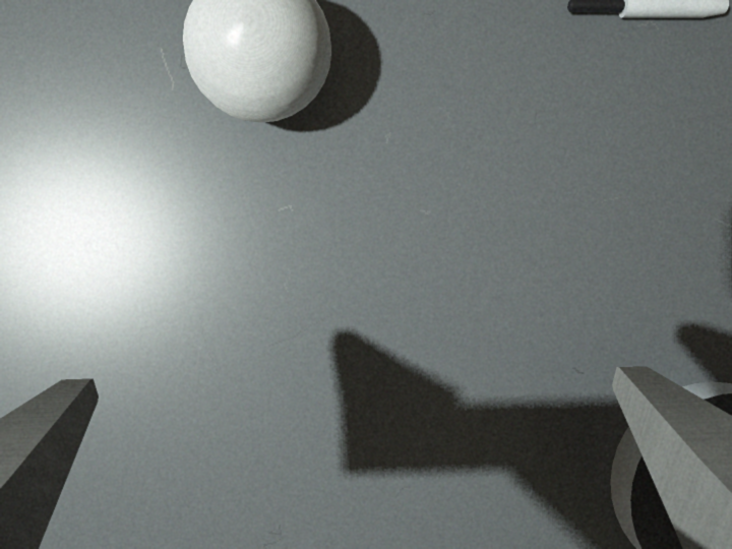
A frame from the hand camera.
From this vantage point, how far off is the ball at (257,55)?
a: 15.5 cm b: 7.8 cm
a
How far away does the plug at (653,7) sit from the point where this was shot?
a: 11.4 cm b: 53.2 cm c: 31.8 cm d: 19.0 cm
d
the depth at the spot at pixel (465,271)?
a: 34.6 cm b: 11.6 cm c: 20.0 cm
c
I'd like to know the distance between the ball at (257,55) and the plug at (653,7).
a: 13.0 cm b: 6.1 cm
a
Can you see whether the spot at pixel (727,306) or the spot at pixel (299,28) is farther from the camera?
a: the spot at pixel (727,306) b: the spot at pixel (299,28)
a
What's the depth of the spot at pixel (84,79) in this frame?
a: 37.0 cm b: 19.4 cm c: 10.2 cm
b
